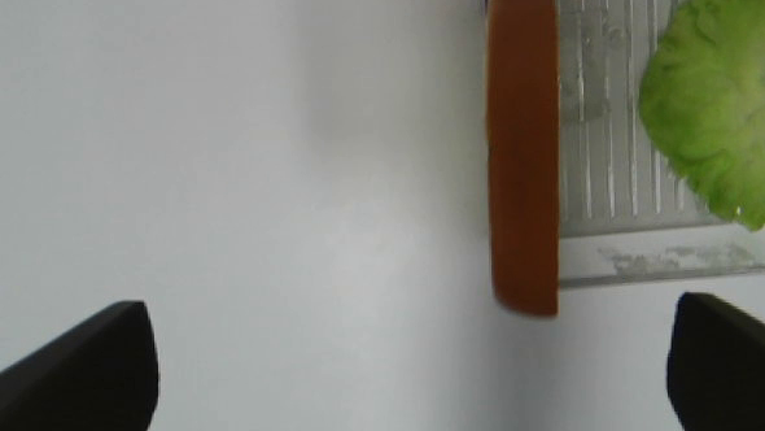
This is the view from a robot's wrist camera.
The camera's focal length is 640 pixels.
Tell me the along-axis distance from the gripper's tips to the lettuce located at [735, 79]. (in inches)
Around 7.1 inches to go.
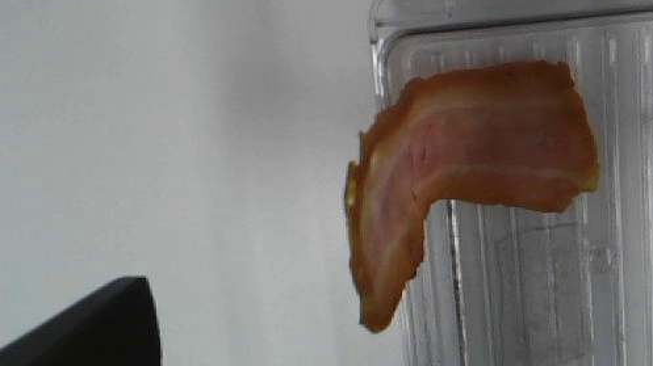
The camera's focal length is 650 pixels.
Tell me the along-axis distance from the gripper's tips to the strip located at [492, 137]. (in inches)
Around 3.8 inches to go.
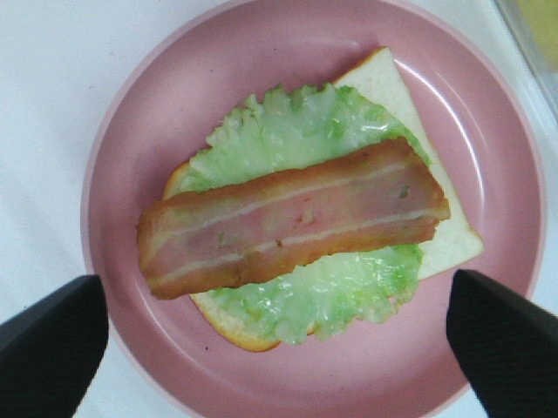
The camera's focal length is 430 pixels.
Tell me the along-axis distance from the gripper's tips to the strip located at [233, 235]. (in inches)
Around 1.9 inches to go.
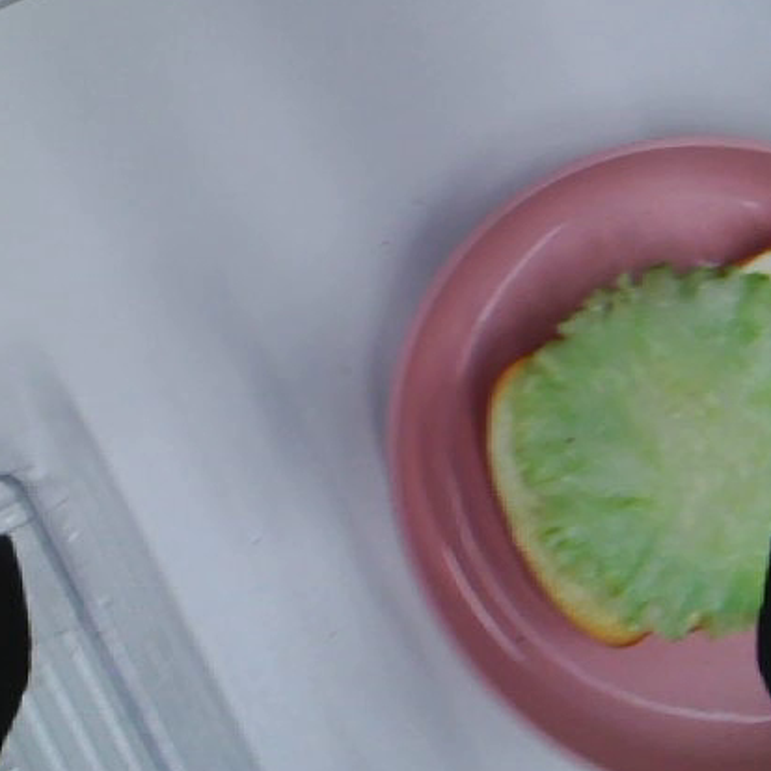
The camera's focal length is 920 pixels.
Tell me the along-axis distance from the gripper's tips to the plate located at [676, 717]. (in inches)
Around 5.4 inches to go.
